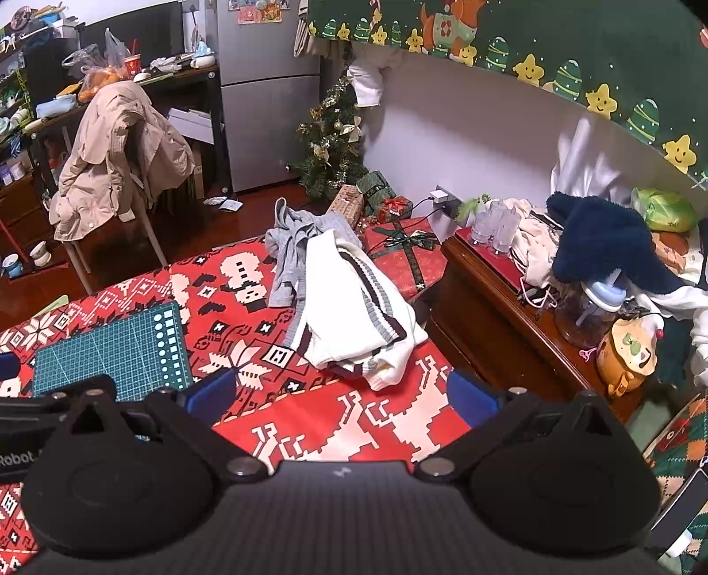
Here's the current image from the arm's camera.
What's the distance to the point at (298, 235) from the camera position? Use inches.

That's 18.0 in.

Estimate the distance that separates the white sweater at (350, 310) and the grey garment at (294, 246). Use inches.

They're about 5.7 in apart.

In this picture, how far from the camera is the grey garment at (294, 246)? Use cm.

About 46.6 cm from the camera.

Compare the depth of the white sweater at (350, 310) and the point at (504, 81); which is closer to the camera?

It looks like the white sweater at (350, 310) is nearer.

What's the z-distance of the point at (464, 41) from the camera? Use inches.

The depth is 21.9 in.

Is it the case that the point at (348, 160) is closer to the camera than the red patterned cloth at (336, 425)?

nope

